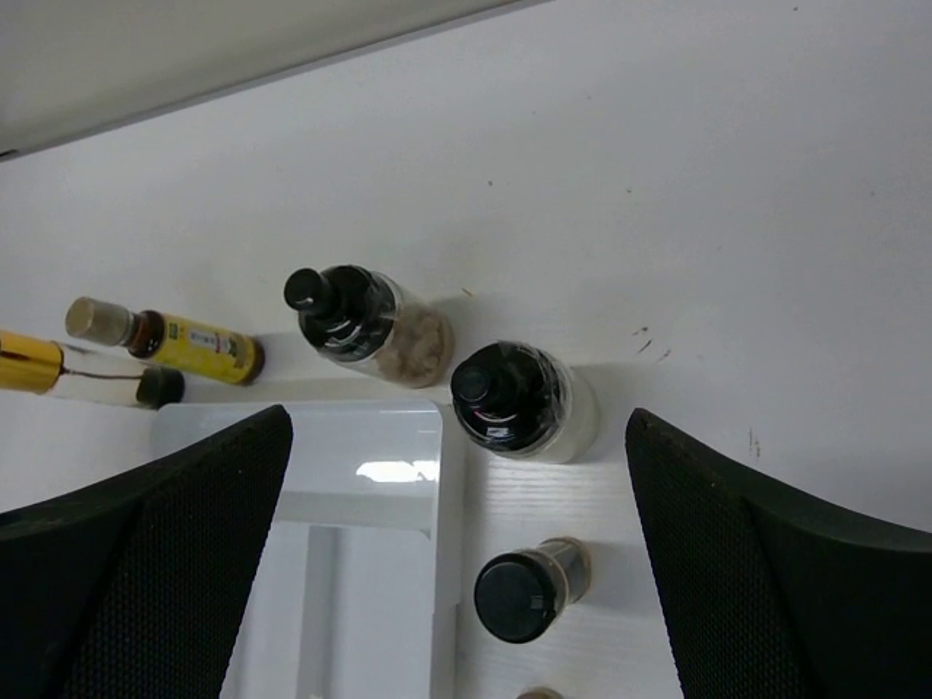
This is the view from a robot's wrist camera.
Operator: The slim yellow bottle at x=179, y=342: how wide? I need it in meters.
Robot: 0.036 meters
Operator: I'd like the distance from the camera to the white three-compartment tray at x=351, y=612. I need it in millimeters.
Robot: 410 millimeters
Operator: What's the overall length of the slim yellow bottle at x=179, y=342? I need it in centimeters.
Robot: 15.0 centimeters
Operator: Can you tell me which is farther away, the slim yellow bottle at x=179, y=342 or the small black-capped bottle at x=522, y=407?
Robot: The slim yellow bottle
